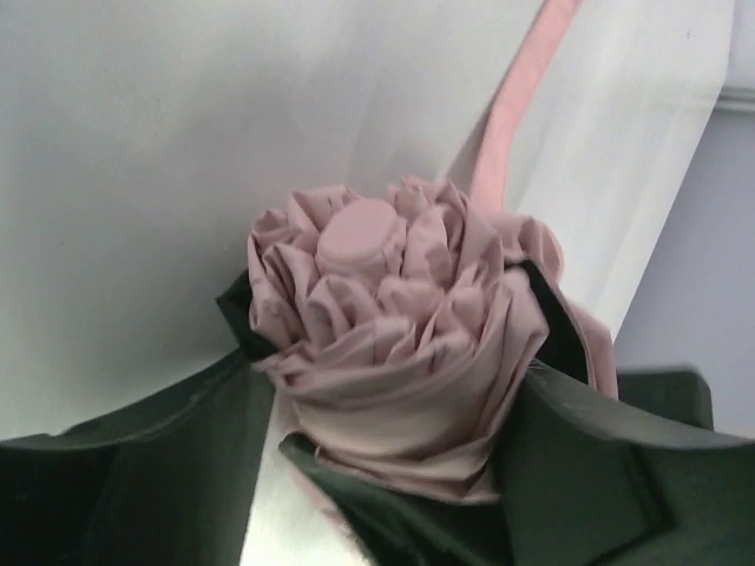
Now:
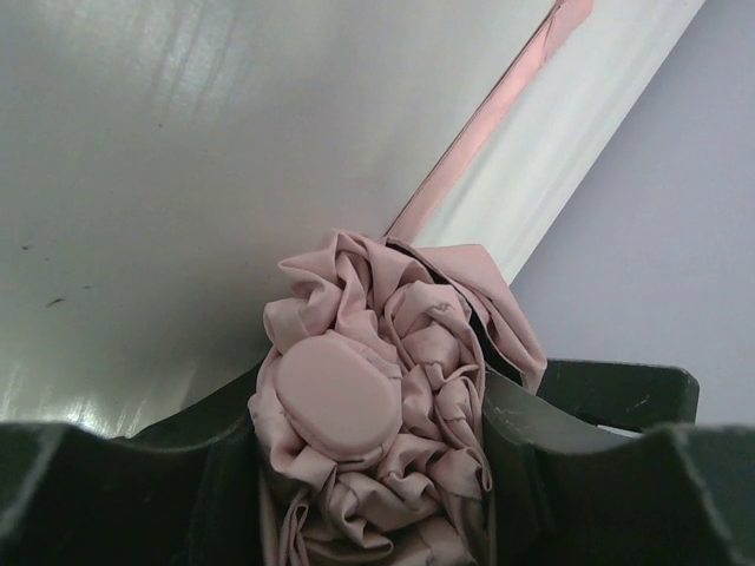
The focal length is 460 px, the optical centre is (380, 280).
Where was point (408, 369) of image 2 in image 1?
moved
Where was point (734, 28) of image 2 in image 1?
[721, 189]
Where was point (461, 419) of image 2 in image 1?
moved
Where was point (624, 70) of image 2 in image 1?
[608, 247]
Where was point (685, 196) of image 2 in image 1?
[731, 335]
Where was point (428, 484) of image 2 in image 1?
moved
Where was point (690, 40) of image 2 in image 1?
[686, 203]
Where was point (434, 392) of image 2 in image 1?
moved
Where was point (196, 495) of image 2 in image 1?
on the gripper
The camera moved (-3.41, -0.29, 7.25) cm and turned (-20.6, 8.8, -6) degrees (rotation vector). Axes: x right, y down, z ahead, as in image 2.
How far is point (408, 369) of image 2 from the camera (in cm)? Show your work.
In image 1: it moved, so can't triangulate
Depth ≈ 9.5 cm
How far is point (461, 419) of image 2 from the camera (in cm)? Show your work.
In image 1: it moved, so can't triangulate
Depth ≈ 8.6 cm
